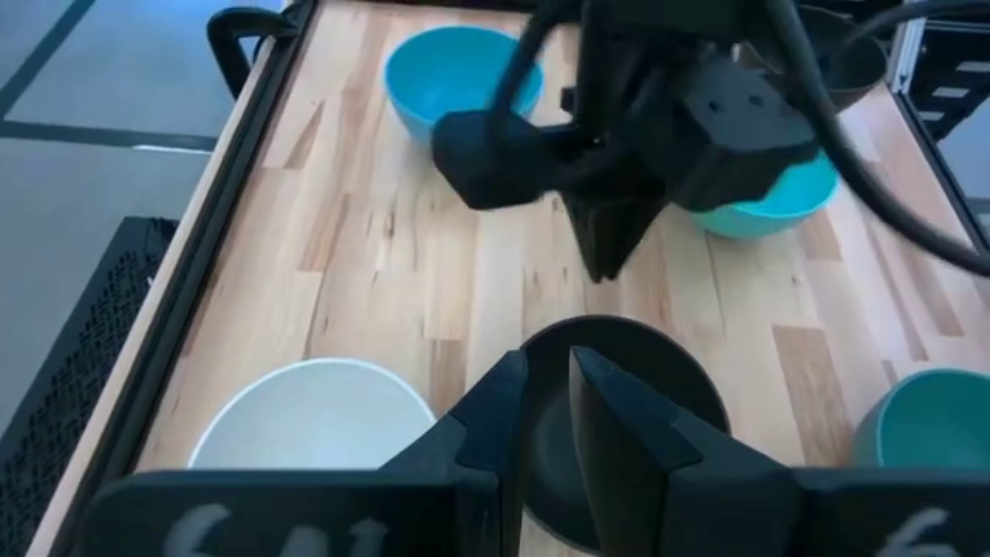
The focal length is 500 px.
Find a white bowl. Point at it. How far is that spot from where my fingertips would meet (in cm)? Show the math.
Where the fingertips would meet: pixel (546, 371), depth ≈ 11.0 cm
White bowl: pixel (328, 415), depth ≈ 34.3 cm
Forward = object depth - fingertip depth = 34.3 - 11.0 = 23.3 cm
Right of the fingertips ≈ -12.8 cm
Down from the fingertips ≈ 7.1 cm
Straight-line distance = sqrt(forward^2 + right^2 + down^2) = sqrt(23.3^2 + (-12.8)^2 + 7.1^2) = 27.5 cm
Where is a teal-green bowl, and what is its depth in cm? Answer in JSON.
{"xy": [922, 430], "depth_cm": 37.0}
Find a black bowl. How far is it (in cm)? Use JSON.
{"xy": [634, 345], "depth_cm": 35.4}
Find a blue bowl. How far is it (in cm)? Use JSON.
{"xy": [444, 67], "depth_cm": 52.4}
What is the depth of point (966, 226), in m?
0.508
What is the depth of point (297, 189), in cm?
48.6
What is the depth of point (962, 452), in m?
0.368
